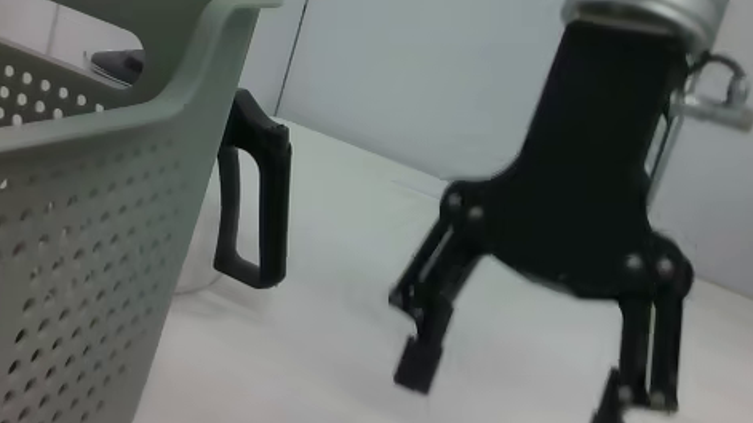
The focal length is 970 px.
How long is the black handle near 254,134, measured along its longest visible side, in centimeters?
10.1 centimeters

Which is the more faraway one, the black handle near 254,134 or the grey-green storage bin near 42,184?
The black handle

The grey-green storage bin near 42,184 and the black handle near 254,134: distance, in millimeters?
244 millimeters

